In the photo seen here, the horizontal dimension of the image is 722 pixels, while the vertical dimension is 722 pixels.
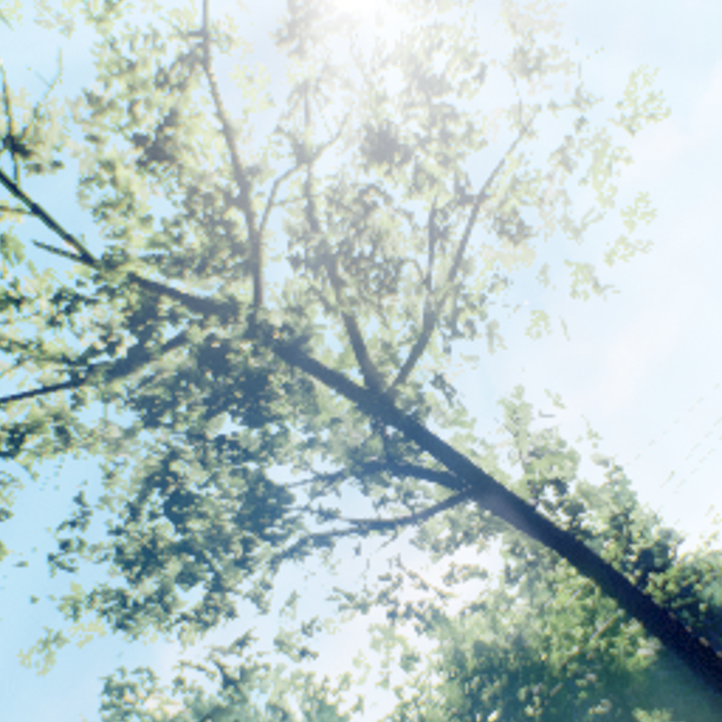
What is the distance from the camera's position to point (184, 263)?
583 inches

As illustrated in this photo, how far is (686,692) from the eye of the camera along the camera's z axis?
70.5 metres

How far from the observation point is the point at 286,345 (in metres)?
14.9

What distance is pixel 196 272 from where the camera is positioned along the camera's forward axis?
14538 mm

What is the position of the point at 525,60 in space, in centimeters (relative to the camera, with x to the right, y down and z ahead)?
(318, -554, 1736)

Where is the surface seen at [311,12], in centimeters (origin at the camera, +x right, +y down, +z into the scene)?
(-68, -534, 1483)

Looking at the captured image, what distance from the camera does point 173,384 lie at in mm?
16649

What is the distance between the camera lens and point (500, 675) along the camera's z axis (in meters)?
43.2

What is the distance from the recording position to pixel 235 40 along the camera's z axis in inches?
637

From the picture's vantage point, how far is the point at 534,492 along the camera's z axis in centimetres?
1744

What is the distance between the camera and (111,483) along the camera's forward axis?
18.1 meters

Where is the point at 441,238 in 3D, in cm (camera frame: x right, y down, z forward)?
(140, -196, 1517)
